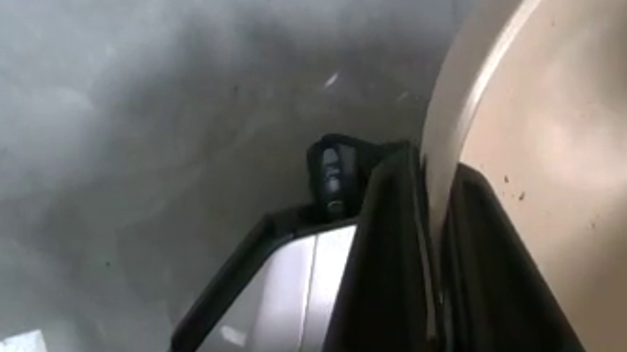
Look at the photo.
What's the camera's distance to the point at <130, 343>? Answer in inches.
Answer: approx. 26.4 in
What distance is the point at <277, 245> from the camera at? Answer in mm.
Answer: approx. 412 mm
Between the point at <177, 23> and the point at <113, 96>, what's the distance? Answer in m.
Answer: approx. 0.091 m
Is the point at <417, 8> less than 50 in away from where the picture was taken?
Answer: yes
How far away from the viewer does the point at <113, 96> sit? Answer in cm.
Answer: approx. 59.9 cm
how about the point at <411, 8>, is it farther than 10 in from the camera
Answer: yes
